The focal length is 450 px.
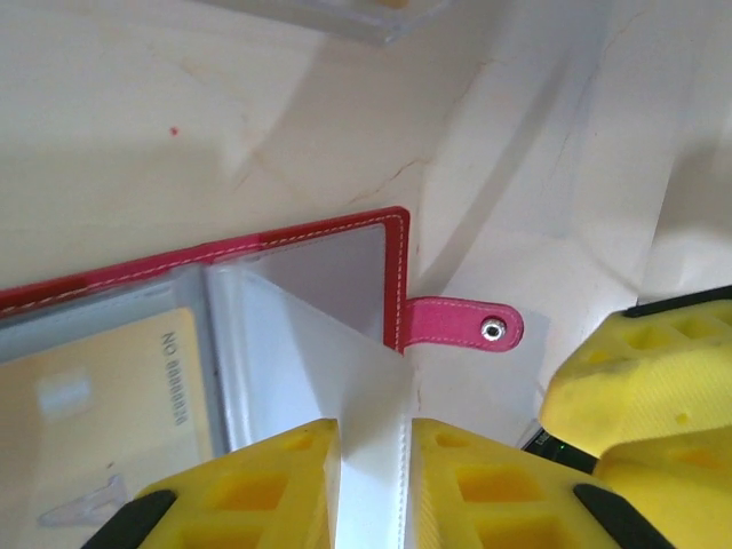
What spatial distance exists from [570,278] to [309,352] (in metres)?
0.276

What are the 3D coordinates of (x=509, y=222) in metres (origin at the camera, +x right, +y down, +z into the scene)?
(0.073, -0.026, 0.230)

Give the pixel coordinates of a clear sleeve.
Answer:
(315,360)

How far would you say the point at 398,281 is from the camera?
0.528 feet

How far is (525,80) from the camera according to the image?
0.667 ft

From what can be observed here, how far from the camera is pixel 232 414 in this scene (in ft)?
0.393

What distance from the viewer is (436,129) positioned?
16.5cm

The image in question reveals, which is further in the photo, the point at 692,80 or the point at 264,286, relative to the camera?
the point at 692,80

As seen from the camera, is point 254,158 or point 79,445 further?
point 254,158

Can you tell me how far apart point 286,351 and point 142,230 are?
0.042 metres

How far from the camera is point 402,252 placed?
0.158m

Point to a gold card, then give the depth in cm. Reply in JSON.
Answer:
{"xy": [103, 400], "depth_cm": 9.2}

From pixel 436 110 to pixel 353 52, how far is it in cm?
4.5

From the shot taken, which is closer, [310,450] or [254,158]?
[310,450]

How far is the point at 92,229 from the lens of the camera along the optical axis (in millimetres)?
92

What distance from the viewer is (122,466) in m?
0.099

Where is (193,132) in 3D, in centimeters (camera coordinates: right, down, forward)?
(-3.9, -3.2, 10.2)

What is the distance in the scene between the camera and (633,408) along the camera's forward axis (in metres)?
0.106

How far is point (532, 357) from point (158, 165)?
27.9 cm
